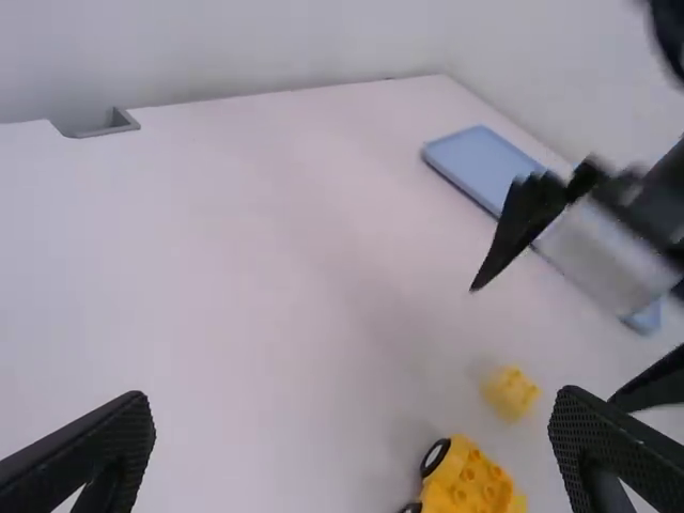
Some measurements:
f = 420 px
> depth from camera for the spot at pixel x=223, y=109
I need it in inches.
approximately 18.5 in
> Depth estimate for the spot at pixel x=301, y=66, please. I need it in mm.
approximately 590 mm
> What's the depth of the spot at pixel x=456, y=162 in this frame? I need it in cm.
approximately 62.4 cm
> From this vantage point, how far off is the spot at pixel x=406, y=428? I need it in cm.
approximately 28.7 cm
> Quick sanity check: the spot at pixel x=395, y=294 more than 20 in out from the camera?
no
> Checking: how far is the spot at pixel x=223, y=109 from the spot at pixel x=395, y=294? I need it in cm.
approximately 28.8 cm
